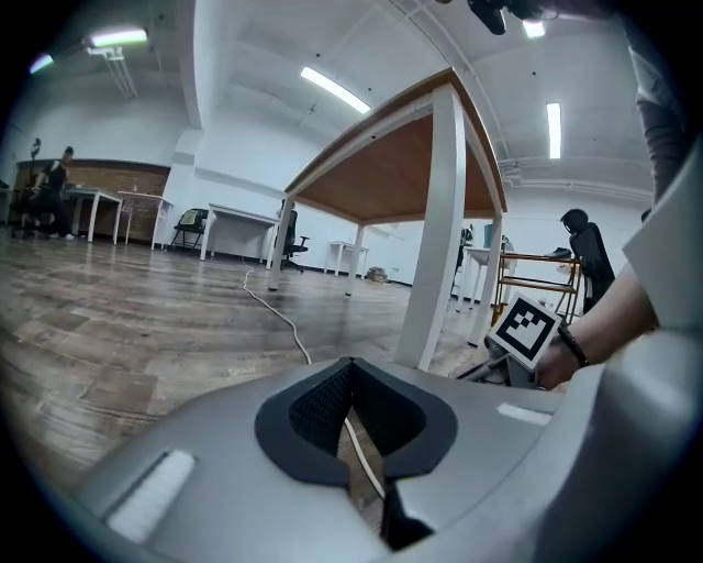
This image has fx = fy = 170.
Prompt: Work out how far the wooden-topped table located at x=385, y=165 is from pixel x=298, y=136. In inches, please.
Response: approximately 132.7 inches

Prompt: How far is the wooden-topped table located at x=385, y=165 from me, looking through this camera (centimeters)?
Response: approximately 61.4 centimeters

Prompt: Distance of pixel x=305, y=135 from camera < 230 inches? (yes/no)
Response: yes

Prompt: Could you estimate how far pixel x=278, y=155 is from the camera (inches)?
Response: approximately 102.1 inches

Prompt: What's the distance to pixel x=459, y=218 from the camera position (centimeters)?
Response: approximately 23.4 centimeters

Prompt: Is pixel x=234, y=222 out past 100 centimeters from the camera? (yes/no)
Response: yes

